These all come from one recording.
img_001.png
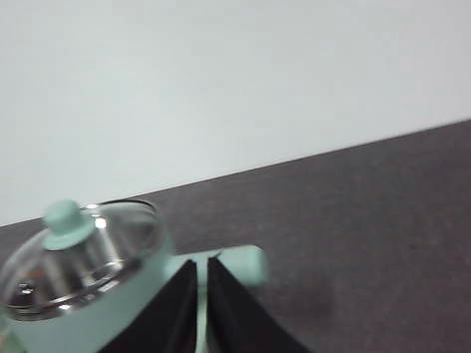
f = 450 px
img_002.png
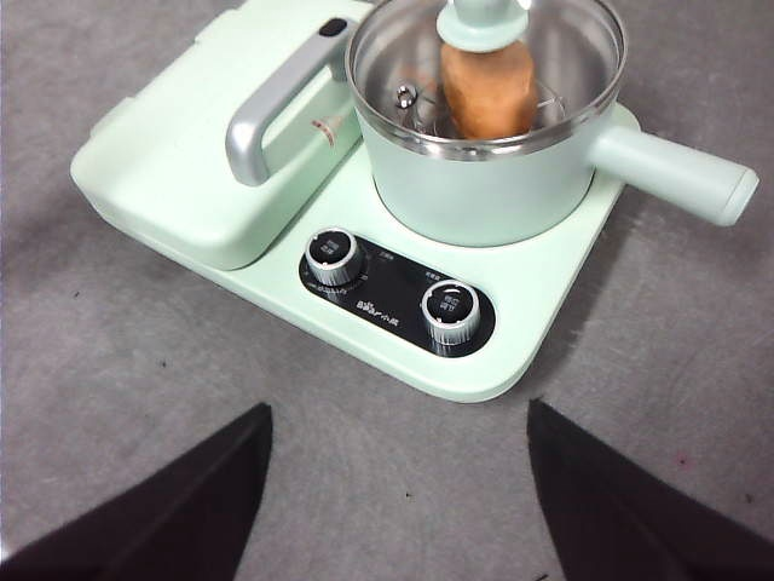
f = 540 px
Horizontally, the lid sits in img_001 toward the left.
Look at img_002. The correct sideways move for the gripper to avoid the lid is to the left.
